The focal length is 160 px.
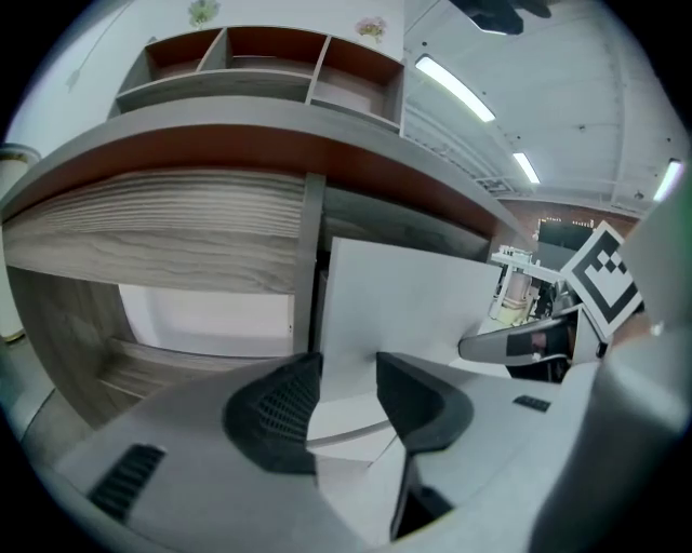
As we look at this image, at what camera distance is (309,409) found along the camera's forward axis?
0.078 meters

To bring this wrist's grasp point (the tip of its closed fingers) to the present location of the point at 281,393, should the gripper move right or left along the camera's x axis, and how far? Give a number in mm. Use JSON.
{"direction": "left", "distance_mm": 34}

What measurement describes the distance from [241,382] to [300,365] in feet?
0.099

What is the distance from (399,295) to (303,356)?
0.065m

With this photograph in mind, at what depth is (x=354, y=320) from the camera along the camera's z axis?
0.085m

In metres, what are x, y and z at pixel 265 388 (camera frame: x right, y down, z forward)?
(-0.030, 0.042, 0.050)

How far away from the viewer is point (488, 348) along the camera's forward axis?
10.9 cm

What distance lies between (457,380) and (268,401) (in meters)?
0.073

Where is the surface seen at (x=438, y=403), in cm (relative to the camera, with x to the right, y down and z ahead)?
(3.2, 4.5, 4.4)

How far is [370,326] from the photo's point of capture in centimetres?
9.1

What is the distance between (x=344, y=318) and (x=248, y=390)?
2.11 inches

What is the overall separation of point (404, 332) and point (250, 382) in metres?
0.090

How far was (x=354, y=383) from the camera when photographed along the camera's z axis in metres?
0.097

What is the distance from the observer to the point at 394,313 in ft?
0.311

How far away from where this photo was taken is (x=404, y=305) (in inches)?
3.77

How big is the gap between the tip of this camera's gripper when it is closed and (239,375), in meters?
0.077

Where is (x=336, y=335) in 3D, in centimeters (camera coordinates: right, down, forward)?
(-0.5, 3.2, 8.4)

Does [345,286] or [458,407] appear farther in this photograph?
[345,286]

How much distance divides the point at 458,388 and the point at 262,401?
71 mm

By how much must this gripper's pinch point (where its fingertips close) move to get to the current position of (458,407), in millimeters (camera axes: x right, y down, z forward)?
(28, -11, -73)

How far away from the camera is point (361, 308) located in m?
0.085

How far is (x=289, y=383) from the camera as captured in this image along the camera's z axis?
0.198 feet

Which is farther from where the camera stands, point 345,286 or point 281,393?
point 345,286
